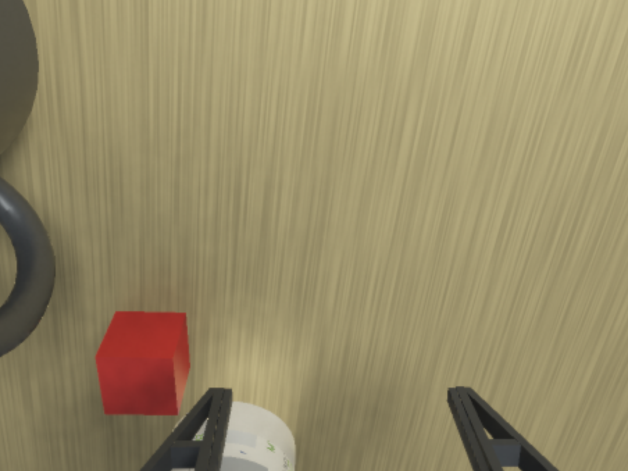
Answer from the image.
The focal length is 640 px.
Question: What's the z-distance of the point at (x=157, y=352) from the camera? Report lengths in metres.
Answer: 0.214 metres

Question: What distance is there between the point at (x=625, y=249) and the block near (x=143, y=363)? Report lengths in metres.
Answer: 0.168 metres

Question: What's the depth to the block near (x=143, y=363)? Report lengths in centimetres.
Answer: 21.2 centimetres

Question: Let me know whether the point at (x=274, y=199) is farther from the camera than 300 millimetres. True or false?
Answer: false

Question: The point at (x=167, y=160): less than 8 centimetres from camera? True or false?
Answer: false

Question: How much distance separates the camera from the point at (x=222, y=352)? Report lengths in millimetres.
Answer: 242 millimetres

